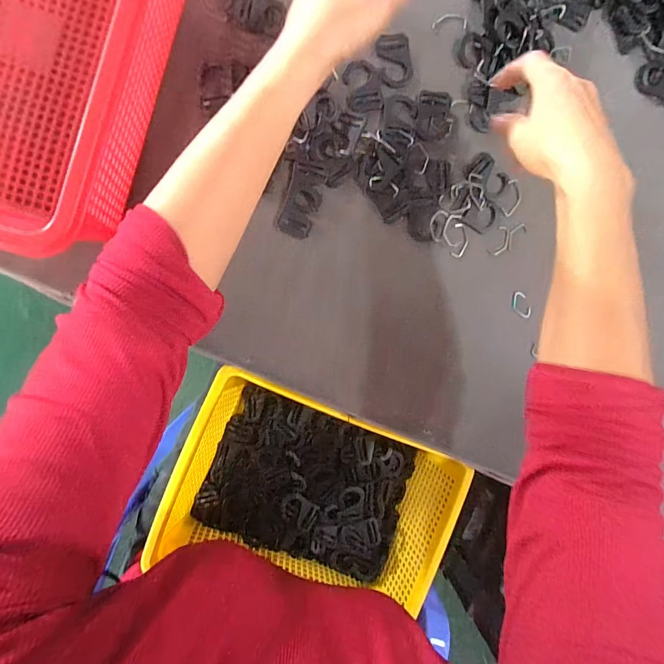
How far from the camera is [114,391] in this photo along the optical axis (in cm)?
21.4

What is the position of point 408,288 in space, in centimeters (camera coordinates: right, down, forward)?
(7.9, -4.5, 39.3)

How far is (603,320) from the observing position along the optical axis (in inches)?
10.12

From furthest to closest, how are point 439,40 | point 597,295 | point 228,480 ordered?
1. point 228,480
2. point 439,40
3. point 597,295

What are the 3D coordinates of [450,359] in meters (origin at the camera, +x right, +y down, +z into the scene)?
(0.125, 0.029, 0.401)

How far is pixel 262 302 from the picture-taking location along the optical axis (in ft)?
1.238

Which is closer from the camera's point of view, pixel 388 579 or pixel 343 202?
pixel 343 202

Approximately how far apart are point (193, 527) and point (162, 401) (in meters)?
0.293

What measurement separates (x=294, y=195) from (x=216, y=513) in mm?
380

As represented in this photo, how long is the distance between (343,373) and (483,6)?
409 millimetres

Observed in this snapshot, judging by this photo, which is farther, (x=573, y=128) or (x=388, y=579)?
(x=388, y=579)

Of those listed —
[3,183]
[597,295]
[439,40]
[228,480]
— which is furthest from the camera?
[228,480]

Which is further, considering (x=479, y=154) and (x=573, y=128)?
(x=479, y=154)

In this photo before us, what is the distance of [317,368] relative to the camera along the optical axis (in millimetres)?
389

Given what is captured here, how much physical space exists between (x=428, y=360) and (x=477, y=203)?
0.567 feet

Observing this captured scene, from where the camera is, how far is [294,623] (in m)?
0.232

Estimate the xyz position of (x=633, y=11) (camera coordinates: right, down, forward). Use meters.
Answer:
(0.324, -0.344, 0.408)

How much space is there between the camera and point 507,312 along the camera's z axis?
40.6 cm

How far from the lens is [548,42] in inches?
15.82

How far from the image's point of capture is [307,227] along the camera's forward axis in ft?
1.242

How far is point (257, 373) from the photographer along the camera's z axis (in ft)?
1.254

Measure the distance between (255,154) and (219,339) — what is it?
17.9 cm

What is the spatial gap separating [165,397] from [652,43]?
60.9 cm
